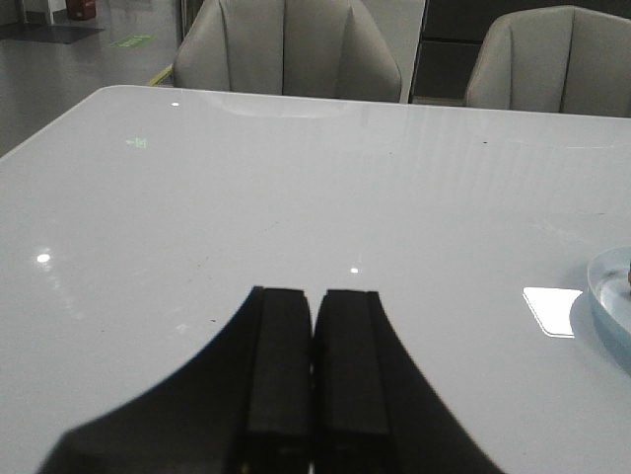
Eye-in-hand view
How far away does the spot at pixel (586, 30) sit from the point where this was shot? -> About 101.3 centimetres.
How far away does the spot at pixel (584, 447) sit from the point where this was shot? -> About 27.9 centimetres.
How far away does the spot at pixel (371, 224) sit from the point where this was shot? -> About 49.0 centimetres.
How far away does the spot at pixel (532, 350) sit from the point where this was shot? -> About 34.7 centimetres.
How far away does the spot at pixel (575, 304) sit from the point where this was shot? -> About 39.6 centimetres.
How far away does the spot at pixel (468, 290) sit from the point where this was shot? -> About 40.3 centimetres.
